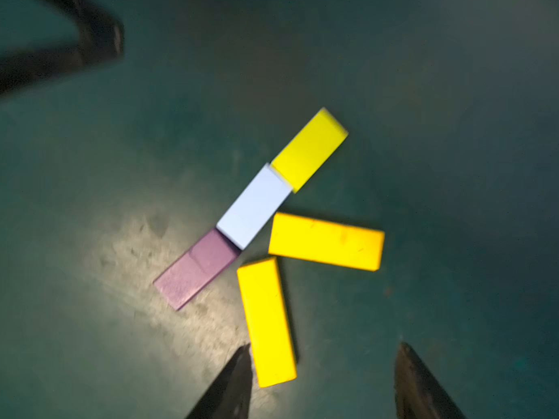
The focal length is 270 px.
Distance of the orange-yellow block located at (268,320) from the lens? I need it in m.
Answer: approx. 0.214 metres
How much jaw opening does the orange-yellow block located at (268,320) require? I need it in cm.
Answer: approx. 3.2 centimetres
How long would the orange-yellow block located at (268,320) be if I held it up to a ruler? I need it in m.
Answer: approx. 0.091 metres
